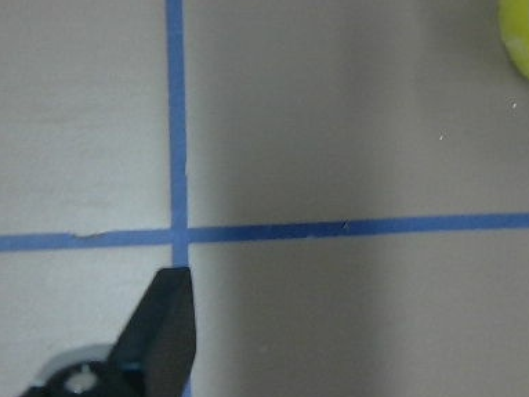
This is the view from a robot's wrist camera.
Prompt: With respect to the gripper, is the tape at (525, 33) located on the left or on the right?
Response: right

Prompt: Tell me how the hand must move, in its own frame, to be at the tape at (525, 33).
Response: 8.6 cm to the right, 4.7 cm up, 21.5 cm forward

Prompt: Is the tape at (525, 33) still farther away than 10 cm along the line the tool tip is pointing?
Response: yes

